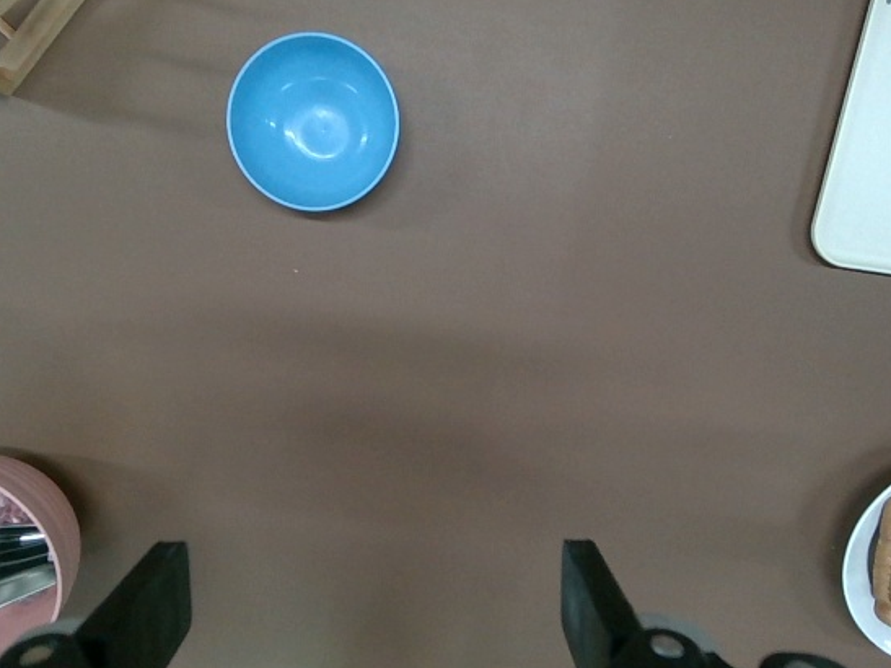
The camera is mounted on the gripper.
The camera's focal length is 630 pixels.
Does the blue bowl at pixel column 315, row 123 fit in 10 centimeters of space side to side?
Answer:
nope
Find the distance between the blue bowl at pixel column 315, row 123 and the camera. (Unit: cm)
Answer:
52.4 centimeters
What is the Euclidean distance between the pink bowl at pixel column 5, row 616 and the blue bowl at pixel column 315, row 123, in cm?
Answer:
53.3 centimeters
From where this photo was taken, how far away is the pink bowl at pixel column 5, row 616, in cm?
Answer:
57.9 centimeters
